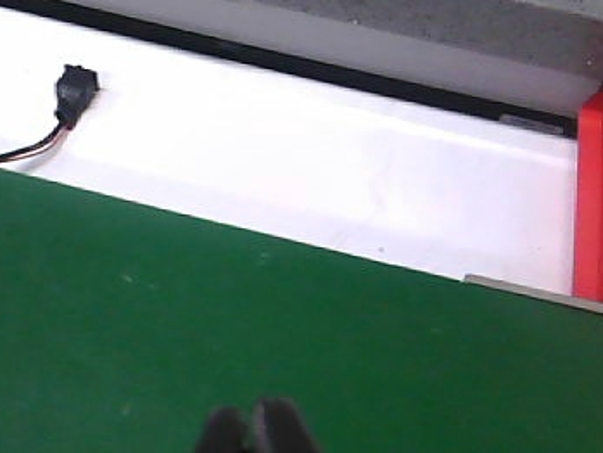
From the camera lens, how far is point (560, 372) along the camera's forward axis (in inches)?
13.65

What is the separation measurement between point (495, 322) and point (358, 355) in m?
0.061

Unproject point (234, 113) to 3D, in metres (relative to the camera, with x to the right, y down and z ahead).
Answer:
(-0.041, -0.068, 0.510)

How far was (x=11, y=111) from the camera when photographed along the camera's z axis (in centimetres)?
49.5

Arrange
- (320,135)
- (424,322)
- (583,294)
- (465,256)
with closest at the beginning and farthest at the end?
(424,322) → (583,294) → (465,256) → (320,135)

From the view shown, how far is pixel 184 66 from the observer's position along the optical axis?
0.530 m

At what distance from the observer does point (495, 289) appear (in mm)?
367

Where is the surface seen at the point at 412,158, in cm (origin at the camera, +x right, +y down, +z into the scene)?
(6.5, -4.0, 50.0)

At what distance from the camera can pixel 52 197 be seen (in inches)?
14.71

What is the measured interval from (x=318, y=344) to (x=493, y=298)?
7.9cm

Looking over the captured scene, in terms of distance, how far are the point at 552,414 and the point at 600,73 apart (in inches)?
8.55

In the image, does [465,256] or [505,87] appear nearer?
[465,256]

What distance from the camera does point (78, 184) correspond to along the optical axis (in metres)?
0.468

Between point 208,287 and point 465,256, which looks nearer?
point 208,287

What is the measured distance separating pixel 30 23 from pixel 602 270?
377mm

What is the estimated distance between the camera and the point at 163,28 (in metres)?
0.549

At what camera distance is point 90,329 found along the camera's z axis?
1.111ft

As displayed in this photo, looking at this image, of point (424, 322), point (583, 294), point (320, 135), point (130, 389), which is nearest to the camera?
point (130, 389)

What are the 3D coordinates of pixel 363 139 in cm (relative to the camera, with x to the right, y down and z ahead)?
(3.7, -5.2, 50.6)

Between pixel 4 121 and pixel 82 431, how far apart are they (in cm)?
24.2

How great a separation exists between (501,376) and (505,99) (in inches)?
8.95

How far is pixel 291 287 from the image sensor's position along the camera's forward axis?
35.9 cm

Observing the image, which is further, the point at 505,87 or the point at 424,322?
the point at 505,87
